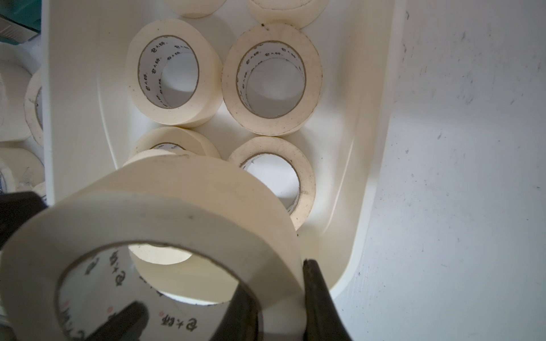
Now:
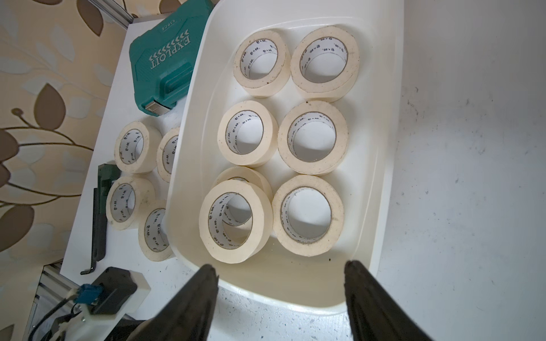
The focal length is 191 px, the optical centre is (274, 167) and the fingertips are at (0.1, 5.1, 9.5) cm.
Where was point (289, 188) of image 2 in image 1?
[243, 156]
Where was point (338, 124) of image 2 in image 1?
[308, 62]
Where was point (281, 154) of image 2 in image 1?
[230, 107]
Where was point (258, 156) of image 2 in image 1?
[194, 111]
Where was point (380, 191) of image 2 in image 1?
[367, 158]
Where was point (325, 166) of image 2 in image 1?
[292, 123]
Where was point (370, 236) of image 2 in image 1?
[350, 212]
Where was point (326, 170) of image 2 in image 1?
[293, 129]
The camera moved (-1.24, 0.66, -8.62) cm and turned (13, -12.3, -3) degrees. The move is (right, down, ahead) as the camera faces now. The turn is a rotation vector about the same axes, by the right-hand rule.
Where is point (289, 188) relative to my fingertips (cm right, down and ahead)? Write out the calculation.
Same point in image 1: (243, 156)
Lens distortion: small, but non-square pixels can throw off triangulation
Depth by eye ≈ 31.0 cm
Right of the camera ≈ 2.4 cm
Down from the camera ≈ 3.2 cm
From the fingertips = (right, down, depth) - fingertips = (2.4, 3.2, 31.0) - (0.1, 5.1, 9.5) = (2.3, -1.9, 21.5) cm
Would closing now pinch that exact spot? no
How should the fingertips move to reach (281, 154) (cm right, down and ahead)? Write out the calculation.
Same point in image 1: (230, 107)
Lens distortion: small
Corrected for the turn = (230, 107) rotated by (-13, 12.3, 3) degrees = (275, 152)
Disparity in x = 275 - 281 = -6 px, too small to triangulate
Depth by eye ≈ 32.0 cm
Right of the camera = (x - centre x) · depth / focal length = (281 - 274) · 32.0 / 191 = 1.2 cm
Down from the camera = (y - centre y) · depth / focal length = (154 - 167) · 32.0 / 191 = -2.2 cm
From the fingertips = (right, down, depth) - fingertips = (1.2, -2.2, 32.0) - (0.1, 5.1, 9.5) = (1.1, -7.3, 22.5) cm
Would closing now pinch that exact spot? no
